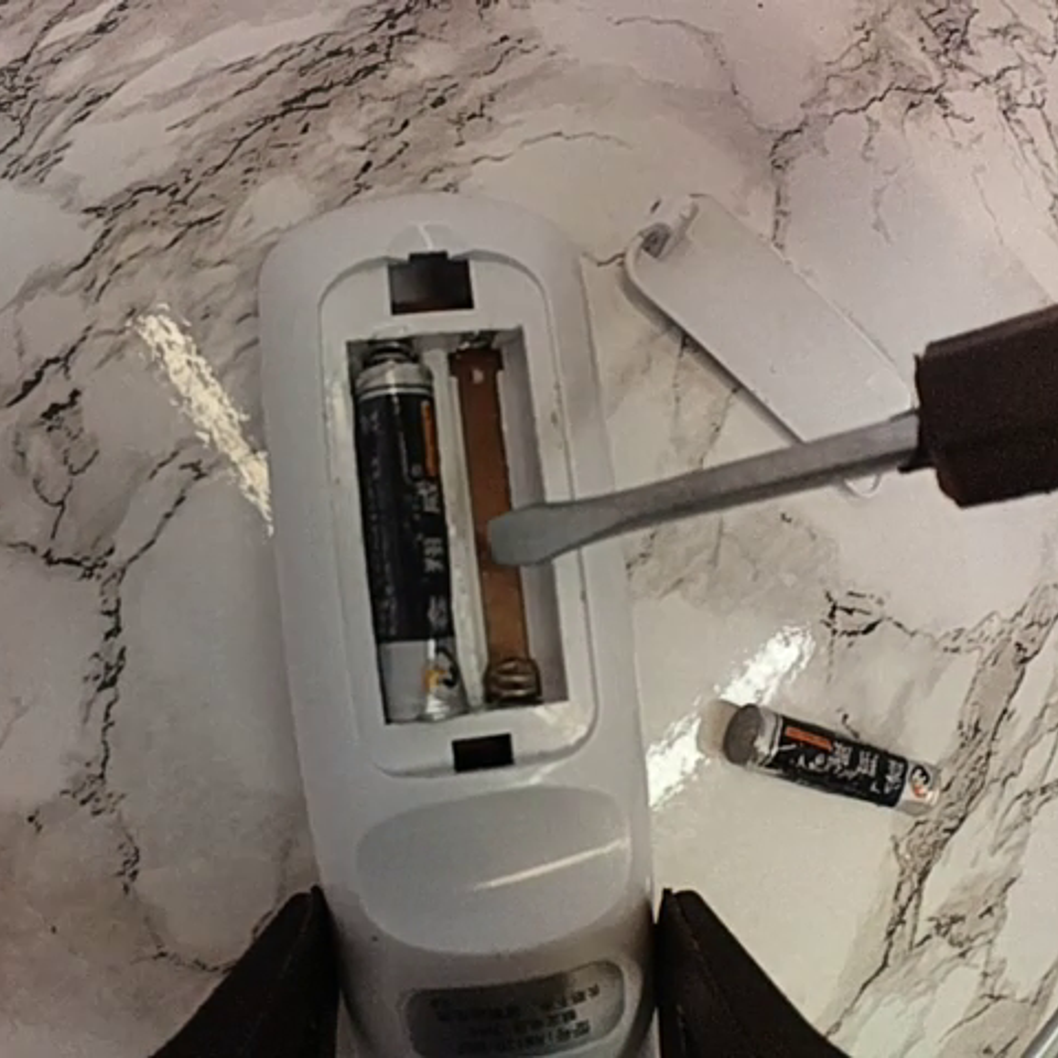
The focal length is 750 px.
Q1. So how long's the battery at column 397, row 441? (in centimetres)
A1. It measures roughly 4.5 cm.

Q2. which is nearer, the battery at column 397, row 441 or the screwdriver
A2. The screwdriver, I think.

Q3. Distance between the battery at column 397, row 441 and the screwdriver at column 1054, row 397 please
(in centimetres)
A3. ~6.7 cm

